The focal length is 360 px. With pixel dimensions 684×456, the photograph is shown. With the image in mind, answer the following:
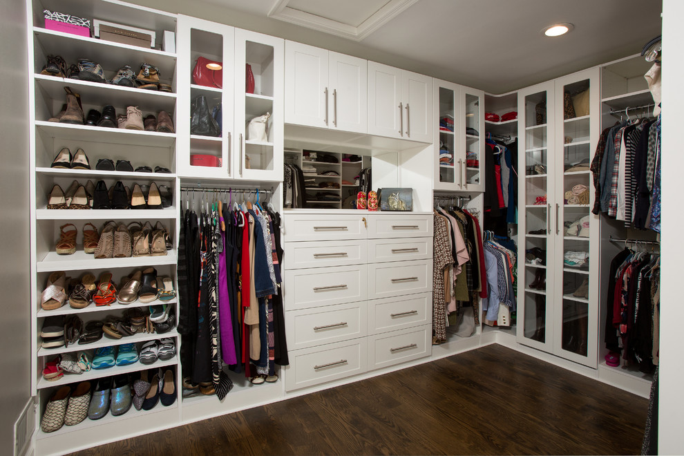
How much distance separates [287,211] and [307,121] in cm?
65

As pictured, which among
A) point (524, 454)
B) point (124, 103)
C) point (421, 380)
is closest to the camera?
point (524, 454)

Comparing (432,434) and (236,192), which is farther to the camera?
(236,192)

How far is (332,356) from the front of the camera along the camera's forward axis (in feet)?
8.48

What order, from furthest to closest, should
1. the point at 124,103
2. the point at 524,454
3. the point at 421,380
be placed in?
the point at 421,380, the point at 124,103, the point at 524,454

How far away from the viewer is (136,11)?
79.2 inches

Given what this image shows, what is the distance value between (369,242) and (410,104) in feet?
3.93

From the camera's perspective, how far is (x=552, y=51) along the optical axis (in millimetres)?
2879

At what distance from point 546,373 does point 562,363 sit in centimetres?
24

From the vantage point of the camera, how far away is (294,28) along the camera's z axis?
2.60m

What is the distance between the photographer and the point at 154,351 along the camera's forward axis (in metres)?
2.14

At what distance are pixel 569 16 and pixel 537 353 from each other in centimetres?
264

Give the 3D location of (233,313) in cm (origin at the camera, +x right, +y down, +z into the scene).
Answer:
(-67, 52, 220)

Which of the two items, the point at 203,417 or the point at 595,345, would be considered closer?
the point at 203,417

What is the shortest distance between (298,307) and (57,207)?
1.50 m

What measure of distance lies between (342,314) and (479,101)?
2.34 m

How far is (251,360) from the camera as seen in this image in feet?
7.48

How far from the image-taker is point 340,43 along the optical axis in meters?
2.83

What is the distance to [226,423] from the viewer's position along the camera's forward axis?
217 cm

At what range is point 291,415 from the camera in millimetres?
2256

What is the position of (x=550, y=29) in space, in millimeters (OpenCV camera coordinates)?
(1447, -1380, 2504)

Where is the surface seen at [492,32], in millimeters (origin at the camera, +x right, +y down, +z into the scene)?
(1073, -1399, 2574)

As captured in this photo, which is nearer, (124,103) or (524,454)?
(524,454)
